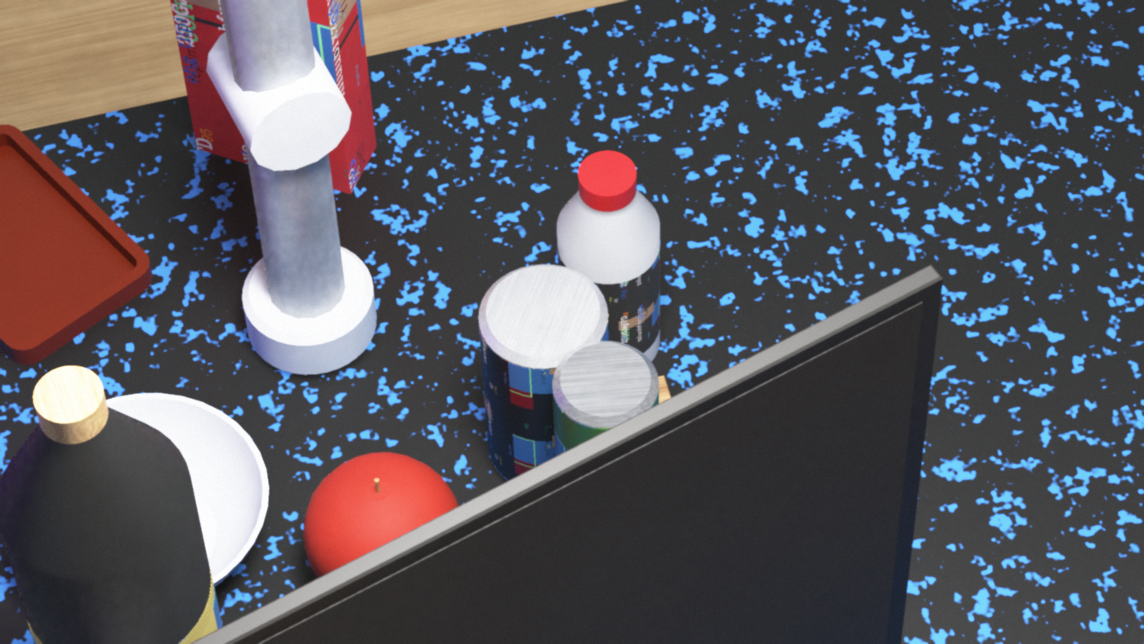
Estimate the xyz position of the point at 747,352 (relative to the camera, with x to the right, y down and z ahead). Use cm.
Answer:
(9.6, 1.7, 178.1)

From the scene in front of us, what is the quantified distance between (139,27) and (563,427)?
1.309 metres

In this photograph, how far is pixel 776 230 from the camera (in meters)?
1.832

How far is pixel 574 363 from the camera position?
5.297 ft

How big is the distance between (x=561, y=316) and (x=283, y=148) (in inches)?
6.46

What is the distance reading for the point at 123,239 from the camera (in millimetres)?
1821

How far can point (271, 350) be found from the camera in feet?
5.793

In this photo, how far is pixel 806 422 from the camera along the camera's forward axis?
4.097ft

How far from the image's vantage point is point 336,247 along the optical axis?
5.681 ft

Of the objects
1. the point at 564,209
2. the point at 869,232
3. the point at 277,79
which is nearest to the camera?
the point at 277,79

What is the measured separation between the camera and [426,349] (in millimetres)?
1788

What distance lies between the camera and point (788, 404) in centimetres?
123.1

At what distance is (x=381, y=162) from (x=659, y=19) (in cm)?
19.3

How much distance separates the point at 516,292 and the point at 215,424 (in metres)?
0.185

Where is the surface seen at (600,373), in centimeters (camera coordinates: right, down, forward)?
(1.4, 2.6, 161.0)

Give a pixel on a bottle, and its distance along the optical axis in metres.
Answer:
[104,525], 1.420 metres

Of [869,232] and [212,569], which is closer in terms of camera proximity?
[212,569]

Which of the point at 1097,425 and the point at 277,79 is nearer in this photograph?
the point at 277,79
